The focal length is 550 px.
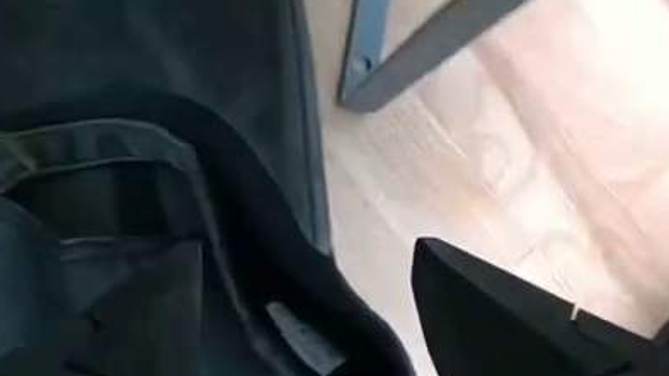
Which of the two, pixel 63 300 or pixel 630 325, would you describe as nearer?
pixel 63 300

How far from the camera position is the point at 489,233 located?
253 mm

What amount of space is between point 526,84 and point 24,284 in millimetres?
230

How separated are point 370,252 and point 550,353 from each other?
0.558 feet

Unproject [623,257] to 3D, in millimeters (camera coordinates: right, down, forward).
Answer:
(129, 31, 271)

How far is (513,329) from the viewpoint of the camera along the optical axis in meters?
0.076

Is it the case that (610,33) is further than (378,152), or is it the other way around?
(610,33)

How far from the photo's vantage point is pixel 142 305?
0.071 metres

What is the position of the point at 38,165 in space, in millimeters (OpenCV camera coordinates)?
(-109, -8, 188)

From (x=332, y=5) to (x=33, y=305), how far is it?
6.86 inches

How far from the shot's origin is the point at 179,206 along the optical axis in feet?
0.658

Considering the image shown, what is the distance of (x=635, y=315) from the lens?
267mm

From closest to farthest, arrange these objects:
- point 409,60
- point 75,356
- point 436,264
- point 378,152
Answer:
point 75,356
point 436,264
point 409,60
point 378,152

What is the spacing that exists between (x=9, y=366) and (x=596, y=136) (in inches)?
10.85

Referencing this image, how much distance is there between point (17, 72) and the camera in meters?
0.193

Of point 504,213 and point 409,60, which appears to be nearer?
point 409,60

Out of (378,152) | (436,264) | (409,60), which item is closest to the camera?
(436,264)

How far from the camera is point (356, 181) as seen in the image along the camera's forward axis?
0.240 metres

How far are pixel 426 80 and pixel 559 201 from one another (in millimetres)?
82

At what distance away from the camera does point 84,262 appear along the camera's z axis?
0.624 feet

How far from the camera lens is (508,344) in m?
0.078

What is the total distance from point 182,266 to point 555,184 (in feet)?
0.717

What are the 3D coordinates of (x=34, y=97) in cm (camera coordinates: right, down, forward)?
(-11.4, -3.4, 19.3)
